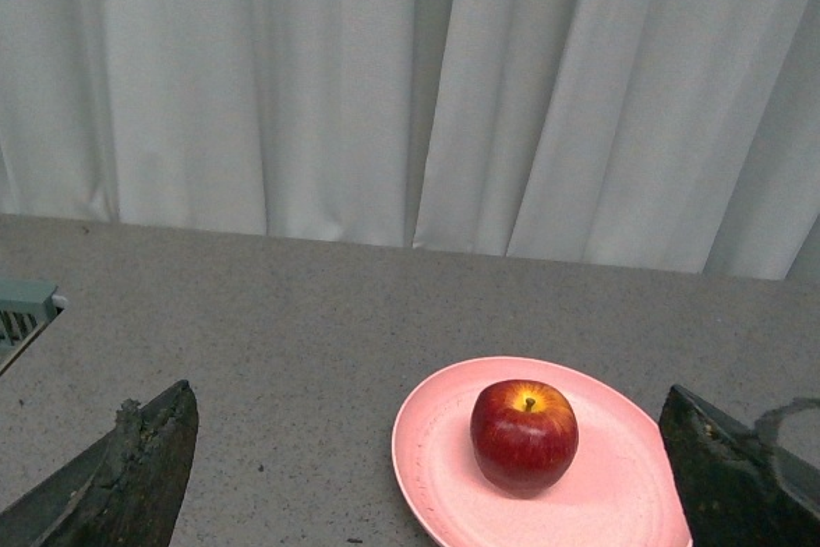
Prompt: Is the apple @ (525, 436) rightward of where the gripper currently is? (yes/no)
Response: yes

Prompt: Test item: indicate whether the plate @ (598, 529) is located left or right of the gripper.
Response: right

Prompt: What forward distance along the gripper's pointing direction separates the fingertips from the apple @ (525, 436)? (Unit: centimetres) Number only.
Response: 20.6

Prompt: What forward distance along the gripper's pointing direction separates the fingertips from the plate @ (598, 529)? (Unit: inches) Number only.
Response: 7.2

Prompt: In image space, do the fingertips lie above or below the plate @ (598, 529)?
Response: above

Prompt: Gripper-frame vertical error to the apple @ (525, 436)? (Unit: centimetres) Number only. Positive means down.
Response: 20.6

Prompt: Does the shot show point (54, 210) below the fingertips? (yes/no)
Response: no

